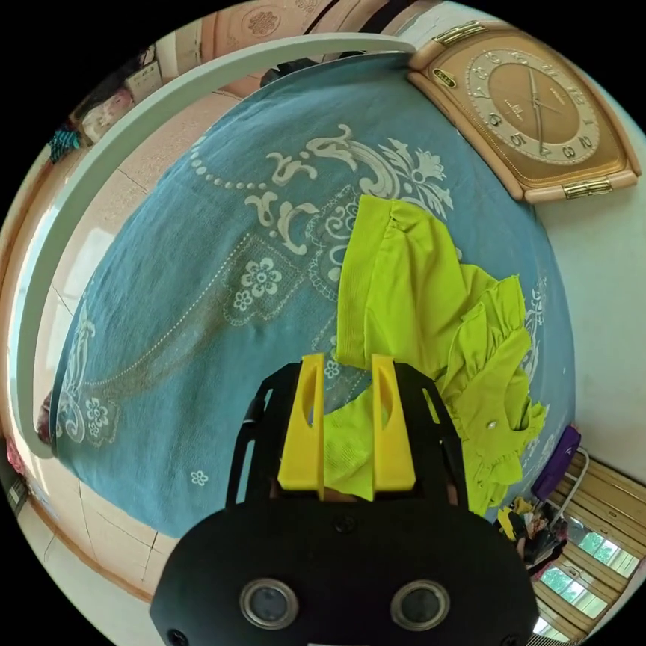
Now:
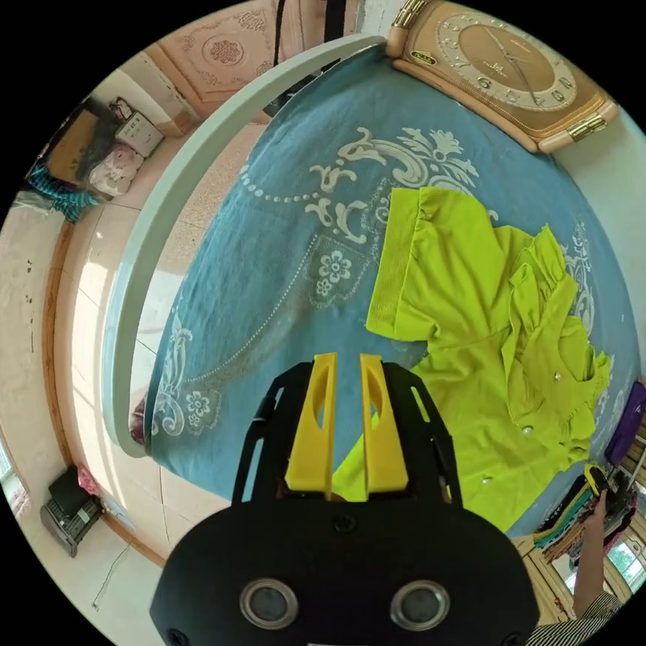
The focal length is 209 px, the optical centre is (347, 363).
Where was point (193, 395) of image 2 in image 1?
[92, 402]
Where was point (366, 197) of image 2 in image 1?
[321, 201]
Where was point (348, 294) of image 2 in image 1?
[270, 313]
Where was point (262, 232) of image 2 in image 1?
[189, 219]
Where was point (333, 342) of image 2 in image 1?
[244, 368]
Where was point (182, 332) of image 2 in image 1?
[87, 325]
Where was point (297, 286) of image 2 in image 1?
[211, 293]
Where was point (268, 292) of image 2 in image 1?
[178, 295]
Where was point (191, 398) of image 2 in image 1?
[90, 405]
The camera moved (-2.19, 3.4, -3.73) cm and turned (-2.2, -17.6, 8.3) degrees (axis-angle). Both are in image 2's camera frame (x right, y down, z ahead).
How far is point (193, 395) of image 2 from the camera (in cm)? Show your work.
In image 1: (92, 402)
Lens distortion: too large to triangulate
Depth by eye ≈ 25.6 cm
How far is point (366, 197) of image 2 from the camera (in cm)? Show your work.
In image 1: (321, 201)
Lens distortion: too large to triangulate
Depth by eye ≈ 22.0 cm
